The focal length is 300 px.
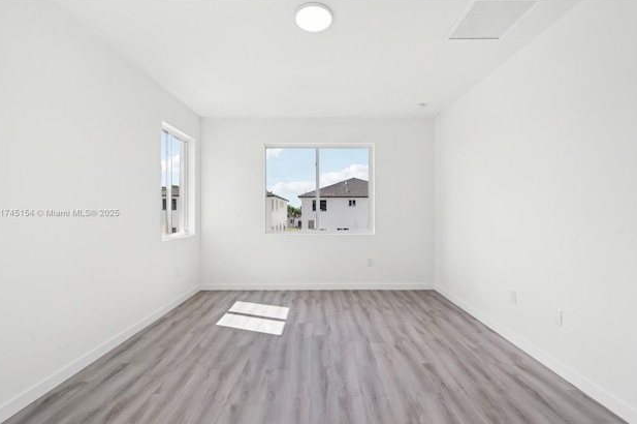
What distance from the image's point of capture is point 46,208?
6.59 feet

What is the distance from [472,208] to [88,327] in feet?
12.9

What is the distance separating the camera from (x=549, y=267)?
2365 mm

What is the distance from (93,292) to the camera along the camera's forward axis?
2.38 meters

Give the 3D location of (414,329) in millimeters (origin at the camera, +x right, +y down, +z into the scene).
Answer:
(986, 1204, 3073)

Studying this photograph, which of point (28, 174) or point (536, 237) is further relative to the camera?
point (536, 237)

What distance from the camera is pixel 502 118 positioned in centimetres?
297

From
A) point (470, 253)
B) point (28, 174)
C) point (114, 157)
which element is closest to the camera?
point (28, 174)

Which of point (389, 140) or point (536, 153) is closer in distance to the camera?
point (536, 153)

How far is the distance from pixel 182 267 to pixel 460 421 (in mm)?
3497

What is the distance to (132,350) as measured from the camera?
2577mm

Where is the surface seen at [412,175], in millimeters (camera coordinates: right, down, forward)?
(1465, -571, 4679)

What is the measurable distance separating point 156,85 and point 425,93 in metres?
3.13

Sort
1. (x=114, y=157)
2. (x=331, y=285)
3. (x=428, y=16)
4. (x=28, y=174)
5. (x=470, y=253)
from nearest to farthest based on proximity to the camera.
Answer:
(x=28, y=174) < (x=428, y=16) < (x=114, y=157) < (x=470, y=253) < (x=331, y=285)

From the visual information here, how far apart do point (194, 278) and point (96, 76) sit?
285 cm

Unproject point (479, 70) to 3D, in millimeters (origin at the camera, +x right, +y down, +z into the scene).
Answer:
(1636, -1431, 3057)

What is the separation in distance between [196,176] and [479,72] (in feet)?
12.5

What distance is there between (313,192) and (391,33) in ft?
9.13

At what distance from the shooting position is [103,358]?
7.97ft

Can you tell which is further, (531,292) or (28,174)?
(531,292)

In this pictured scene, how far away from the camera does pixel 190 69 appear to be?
3023 millimetres

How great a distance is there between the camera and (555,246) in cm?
230

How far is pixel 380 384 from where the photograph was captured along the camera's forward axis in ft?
6.82
